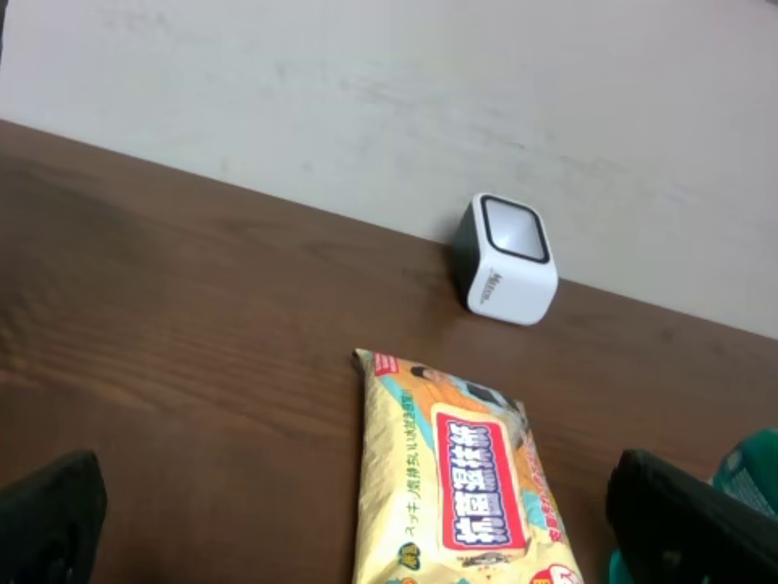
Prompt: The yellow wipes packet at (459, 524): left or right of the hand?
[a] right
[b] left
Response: a

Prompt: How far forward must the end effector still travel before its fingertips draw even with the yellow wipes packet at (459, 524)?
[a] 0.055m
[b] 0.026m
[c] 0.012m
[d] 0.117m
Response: d

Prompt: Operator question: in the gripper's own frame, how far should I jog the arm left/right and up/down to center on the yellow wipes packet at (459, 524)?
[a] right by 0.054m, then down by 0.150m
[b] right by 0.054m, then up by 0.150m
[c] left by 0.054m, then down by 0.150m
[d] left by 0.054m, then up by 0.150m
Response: a

